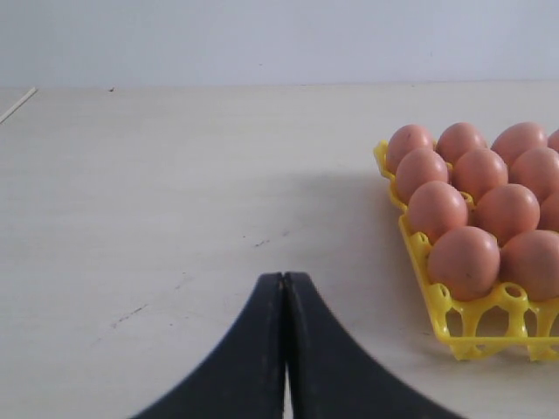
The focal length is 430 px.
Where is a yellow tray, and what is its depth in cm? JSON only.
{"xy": [472, 333], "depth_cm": 27.1}
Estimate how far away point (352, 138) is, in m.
0.53
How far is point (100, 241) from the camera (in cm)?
38.1
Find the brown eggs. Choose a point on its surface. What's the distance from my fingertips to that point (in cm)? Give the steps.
Where the fingertips would meet: pixel (283, 304), depth ≈ 12.0 cm
Brown eggs: pixel (464, 260), depth ≈ 27.1 cm
Forward = object depth − fingertip depth = 27.1 − 12.0 = 15.1 cm
Right of the fingertips ≈ 11.5 cm
Down from the fingertips ≈ 1.2 cm
Distance = √(forward² + right² + down²) = √(15.1² + 11.5² + 1.2²) = 19.0 cm
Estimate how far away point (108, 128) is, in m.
0.56
